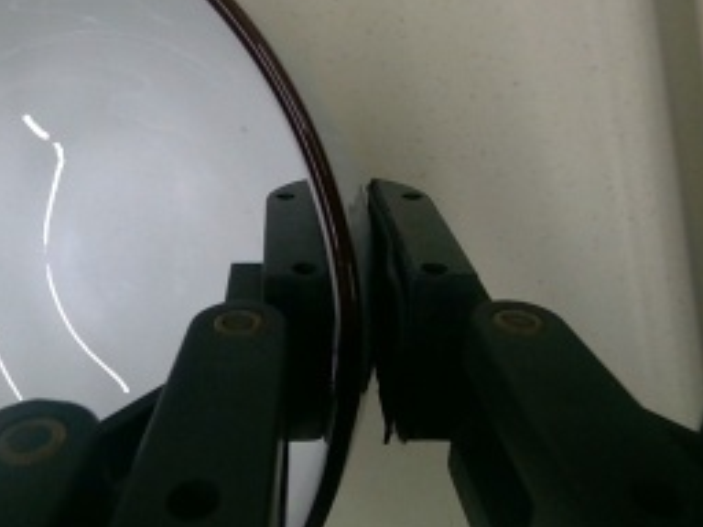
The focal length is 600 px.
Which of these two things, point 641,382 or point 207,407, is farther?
point 641,382

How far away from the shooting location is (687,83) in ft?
0.416

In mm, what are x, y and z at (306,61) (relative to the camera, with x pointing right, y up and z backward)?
(-10, 45, -132)

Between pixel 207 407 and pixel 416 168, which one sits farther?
pixel 416 168

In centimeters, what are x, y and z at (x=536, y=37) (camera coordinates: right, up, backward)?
(3.8, 4.7, -12.7)

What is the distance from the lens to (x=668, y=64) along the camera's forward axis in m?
0.126

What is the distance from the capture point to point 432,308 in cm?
8.2

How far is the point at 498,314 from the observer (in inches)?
3.11

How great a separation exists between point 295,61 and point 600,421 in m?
0.099

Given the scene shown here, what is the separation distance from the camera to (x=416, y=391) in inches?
3.34

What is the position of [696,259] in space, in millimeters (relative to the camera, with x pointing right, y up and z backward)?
(74, 1, -135)

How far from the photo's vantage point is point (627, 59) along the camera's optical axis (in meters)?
0.127

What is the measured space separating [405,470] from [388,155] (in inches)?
3.11

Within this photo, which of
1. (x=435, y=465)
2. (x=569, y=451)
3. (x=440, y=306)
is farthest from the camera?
(x=435, y=465)

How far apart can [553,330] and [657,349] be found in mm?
79

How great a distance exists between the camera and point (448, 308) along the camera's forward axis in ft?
0.269

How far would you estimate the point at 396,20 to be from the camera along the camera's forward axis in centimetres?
12.8

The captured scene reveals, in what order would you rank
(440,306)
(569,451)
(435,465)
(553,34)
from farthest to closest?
(435,465) > (553,34) > (440,306) > (569,451)

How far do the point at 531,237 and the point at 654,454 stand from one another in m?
0.083

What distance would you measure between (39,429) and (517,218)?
0.107m

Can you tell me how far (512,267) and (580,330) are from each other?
0.022 m

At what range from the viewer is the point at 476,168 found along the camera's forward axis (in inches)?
5.29
